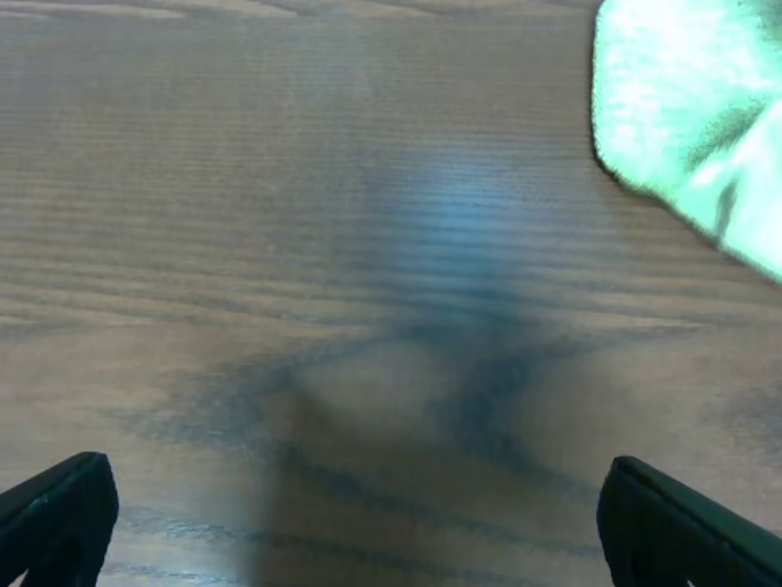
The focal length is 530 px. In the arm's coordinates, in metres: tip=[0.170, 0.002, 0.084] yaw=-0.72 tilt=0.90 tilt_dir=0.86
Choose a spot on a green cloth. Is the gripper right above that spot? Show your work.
Green cloth: at (730, 88)
Going straight down, the gripper lands at: (352, 512)
Offset right in the picture ≈ 0.182 m
Offset up in the picture ≈ 0.190 m
Picture right, in the arm's axes = (cos(yaw), sin(yaw)) = (cos(-0.72), sin(-0.72)) = (0.752, -0.659)
Picture up, in the arm's axes = (-sin(yaw), cos(yaw)) = (0.659, 0.752)
Move = offset right × picture right + offset up × picture up = 0.182 × (0.752, -0.659) + 0.190 × (0.659, 0.752) = (0.262, 0.023) m
Goal = tip + move = (0.170, 0.002) + (0.262, 0.023) = (0.432, 0.025) m
Length of the move = √(0.262² + 0.023²) = 0.263 m
Lined up (within 0.02 m)? 0.263 ≥ 0.02, so no
